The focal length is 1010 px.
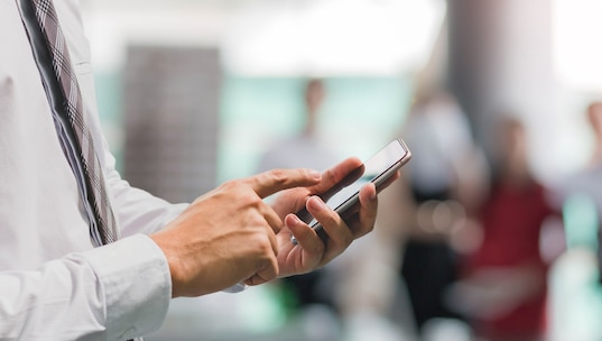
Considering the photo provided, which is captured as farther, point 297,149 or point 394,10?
point 394,10

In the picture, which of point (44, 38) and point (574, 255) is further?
point (574, 255)

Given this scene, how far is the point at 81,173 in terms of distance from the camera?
1.07 metres

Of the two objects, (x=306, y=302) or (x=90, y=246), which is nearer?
(x=90, y=246)

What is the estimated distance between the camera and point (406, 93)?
7779 millimetres

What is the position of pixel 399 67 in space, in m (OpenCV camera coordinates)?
(0.76, -0.79, 7.77)

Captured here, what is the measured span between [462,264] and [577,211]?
0.75 m

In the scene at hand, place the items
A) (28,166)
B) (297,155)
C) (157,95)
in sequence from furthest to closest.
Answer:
(157,95) → (297,155) → (28,166)

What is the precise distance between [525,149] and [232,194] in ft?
16.6

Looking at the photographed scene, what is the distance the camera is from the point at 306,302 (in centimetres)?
616

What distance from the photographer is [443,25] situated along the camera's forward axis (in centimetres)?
765

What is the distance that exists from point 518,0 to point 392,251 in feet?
7.70

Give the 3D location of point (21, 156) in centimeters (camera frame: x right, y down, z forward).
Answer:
(-27, -1, 99)

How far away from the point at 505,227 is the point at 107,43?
3259 mm

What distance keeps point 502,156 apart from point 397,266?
3.16ft

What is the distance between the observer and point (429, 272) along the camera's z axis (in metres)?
6.17

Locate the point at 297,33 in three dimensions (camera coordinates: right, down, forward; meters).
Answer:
(-0.03, -1.08, 7.90)

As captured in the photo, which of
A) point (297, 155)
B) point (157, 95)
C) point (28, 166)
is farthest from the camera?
point (157, 95)

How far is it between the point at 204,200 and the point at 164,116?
6.08m

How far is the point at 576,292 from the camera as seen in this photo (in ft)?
21.9

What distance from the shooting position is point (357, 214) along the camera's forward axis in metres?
1.24

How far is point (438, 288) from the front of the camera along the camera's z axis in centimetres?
616

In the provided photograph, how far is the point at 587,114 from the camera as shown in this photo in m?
6.05
